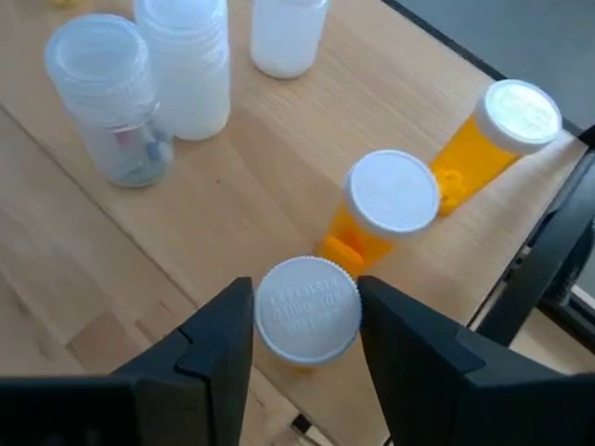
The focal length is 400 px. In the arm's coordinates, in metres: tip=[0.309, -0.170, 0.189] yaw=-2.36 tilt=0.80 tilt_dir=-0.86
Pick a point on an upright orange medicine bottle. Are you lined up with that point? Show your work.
Upright orange medicine bottle: at (305, 314)
Spot straight below the gripper: (311, 291)
Offset right in the image: about -0.004 m
Offset up in the image: about -0.009 m
Image right, in the arm's axes = (cos(yaw), sin(yaw)) = (cos(-2.36), sin(-2.36)) = (-0.710, -0.704)
Image up, in the arm's axes = (-sin(yaw), cos(yaw)) = (0.704, -0.710)
Move = offset right * image right + offset up * image up = -0.004 * (-0.710, -0.704) + (-0.009) * (0.704, -0.710) = (-0.003, 0.009) m
New position = tip + move = (0.309, -0.170) + (-0.003, 0.009) = (0.306, -0.161) m
Length of the move = sqrt((-0.003)^2 + 0.009^2) = 0.009 m
Lined up (within 0.02 m)? 0.009 < 0.02, so yes
